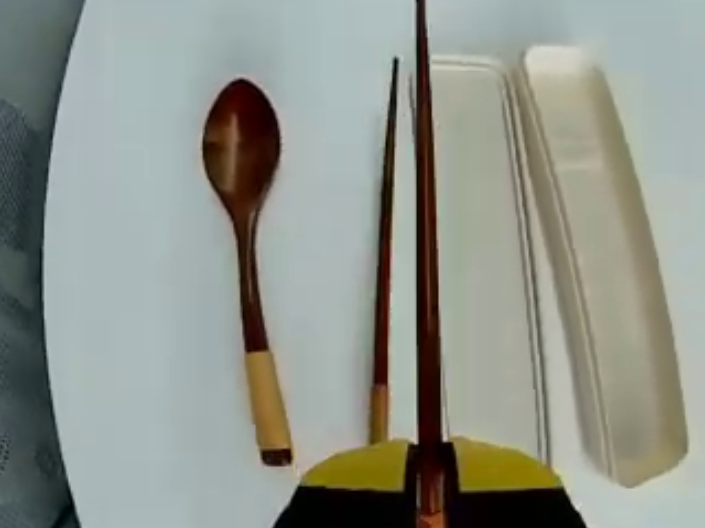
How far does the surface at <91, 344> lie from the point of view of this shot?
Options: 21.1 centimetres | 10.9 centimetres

21.1 centimetres

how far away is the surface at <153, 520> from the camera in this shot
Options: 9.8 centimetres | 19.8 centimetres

19.8 centimetres

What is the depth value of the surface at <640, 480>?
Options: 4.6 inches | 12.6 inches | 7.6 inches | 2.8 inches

7.6 inches

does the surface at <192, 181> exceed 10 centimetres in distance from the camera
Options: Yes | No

Yes

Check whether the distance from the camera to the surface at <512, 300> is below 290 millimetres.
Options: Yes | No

Yes

